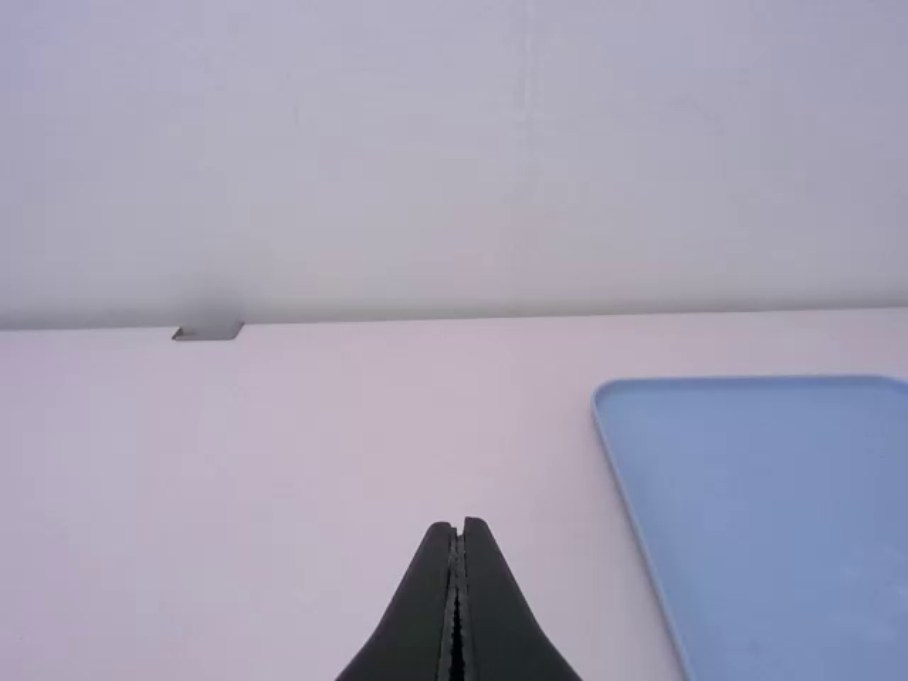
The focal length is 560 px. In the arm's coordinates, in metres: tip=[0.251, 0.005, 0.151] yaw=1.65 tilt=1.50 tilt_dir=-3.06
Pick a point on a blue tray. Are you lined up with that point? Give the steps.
Blue tray: pixel (763, 485)
Spot straight below the gripper: below the image
Error right in the image ≈ 0.198 m
Error up in the image ≈ 0.205 m
Image right, in the arm's axes = (cos(yaw), sin(yaw)) = (cos(1.65), sin(1.65)) = (-0.079, 0.997)
Image up, in the arm's axes = (-sin(yaw), cos(yaw)) = (-0.997, -0.079)
Move = error right · image right + error up · image up = 0.198 · (-0.079, 0.997) + 0.205 · (-0.997, -0.079) = (-0.220, 0.181) m
Goal = tip + move = (0.251, 0.005) + (-0.220, 0.181) = (0.031, 0.186) m
Length of the move = √((-0.220)² + 0.181²) = 0.285 m
Lined up (within 0.02 m)? 0.285 ≥ 0.02, so no
